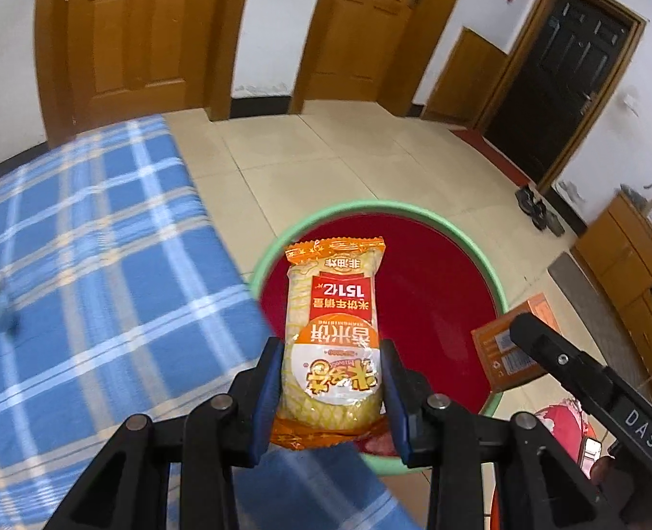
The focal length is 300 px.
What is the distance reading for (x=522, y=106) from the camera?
73.82 inches

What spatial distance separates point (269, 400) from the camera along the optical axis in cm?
8.8

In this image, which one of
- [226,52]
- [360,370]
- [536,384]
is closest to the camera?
[360,370]

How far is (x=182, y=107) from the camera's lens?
4.347ft

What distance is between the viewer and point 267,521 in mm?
102

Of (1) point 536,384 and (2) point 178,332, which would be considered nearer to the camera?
(2) point 178,332

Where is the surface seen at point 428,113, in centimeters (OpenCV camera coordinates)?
(82.2, -122.9, 205.8)

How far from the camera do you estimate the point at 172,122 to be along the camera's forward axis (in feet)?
4.107

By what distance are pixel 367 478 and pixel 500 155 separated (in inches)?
108.11

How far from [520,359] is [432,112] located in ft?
8.024

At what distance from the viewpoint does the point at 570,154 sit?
157.3cm

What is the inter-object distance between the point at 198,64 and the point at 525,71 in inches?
99.91

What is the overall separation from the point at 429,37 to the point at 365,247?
83.79 inches

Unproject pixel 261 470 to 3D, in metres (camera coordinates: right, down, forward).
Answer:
(-0.033, 0.101, 0.118)

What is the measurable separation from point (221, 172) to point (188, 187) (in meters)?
0.982

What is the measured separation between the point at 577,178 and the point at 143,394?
8.564 feet

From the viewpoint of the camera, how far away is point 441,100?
77.99 inches

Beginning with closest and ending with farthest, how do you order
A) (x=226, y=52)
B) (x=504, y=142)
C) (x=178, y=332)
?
(x=178, y=332)
(x=226, y=52)
(x=504, y=142)

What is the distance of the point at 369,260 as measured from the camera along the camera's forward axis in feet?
0.448

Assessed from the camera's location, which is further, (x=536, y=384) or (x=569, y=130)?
(x=569, y=130)

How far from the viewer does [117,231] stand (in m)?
0.178

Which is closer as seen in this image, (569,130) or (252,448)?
(252,448)

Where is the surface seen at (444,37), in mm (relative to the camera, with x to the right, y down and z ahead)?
(798, -1576, 1463)
